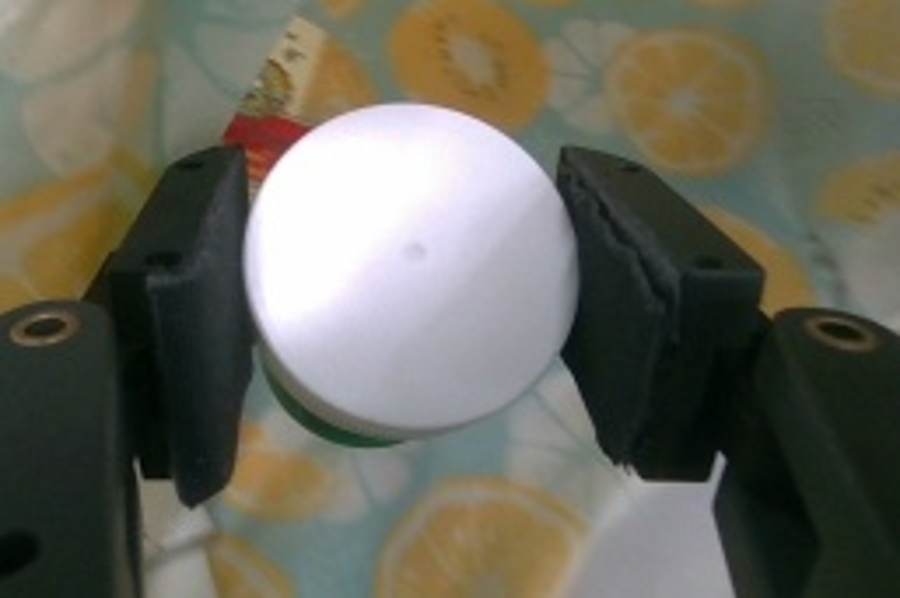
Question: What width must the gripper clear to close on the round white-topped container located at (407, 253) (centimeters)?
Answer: I'd put it at 3.8cm.

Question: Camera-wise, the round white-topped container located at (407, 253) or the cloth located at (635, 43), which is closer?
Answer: The round white-topped container, I think.

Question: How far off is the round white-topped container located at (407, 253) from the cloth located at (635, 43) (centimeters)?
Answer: Looks like 18.1cm.

